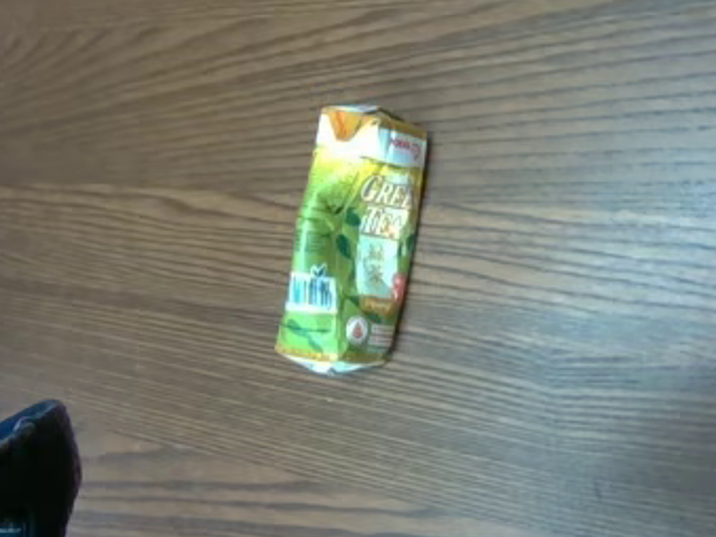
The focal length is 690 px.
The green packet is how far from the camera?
14.0 in
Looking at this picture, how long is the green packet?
5.3 in
